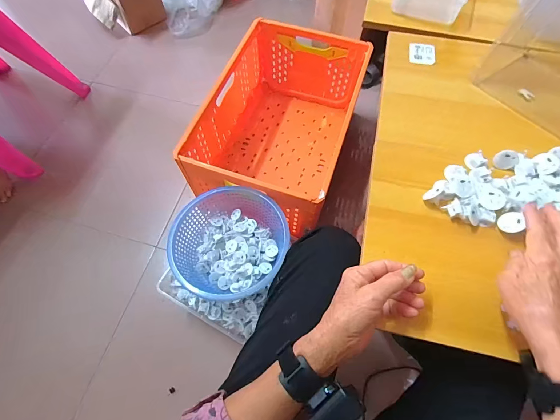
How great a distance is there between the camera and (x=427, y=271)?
0.40 m

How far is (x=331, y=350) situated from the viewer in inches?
12.02

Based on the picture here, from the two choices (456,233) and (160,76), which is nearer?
(456,233)

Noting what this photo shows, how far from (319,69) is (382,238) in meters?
0.85

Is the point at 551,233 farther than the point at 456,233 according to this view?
No

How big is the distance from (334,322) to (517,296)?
0.20 metres

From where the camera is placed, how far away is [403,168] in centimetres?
47.7

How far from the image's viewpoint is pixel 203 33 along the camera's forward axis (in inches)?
53.72

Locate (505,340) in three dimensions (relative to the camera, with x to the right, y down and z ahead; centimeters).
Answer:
(27.6, 16.0, 35.5)

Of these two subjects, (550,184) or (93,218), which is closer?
(550,184)

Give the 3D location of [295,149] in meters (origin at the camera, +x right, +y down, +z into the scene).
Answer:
(0.060, -0.231, 1.097)

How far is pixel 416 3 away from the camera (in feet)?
2.15

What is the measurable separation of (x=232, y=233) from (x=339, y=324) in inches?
19.29

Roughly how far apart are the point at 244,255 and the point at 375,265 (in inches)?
16.84

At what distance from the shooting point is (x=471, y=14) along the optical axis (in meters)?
0.64

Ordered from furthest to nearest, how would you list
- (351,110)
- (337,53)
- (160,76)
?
1. (160,76)
2. (351,110)
3. (337,53)

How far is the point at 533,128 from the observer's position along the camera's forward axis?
0.50 m

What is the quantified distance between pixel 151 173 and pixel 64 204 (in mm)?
363

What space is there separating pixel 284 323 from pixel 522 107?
0.57 metres

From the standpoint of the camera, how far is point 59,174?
1143 mm

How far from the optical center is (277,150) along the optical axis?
1.09m

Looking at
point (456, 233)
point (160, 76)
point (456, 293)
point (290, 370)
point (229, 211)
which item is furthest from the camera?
point (160, 76)

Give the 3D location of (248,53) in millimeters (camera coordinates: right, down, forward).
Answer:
(-106, -524, 971)
